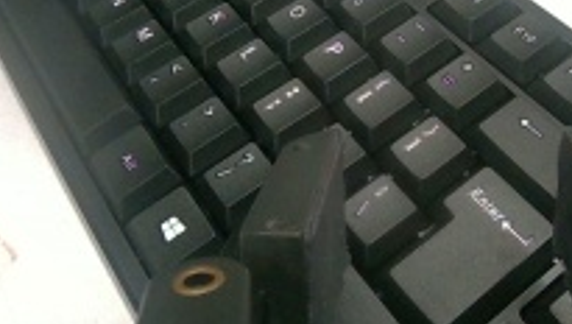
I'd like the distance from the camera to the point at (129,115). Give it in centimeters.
17
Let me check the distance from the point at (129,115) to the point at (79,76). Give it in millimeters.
24
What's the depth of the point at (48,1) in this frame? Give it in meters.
0.20
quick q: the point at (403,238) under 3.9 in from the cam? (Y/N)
N.
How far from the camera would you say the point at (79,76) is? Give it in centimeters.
18
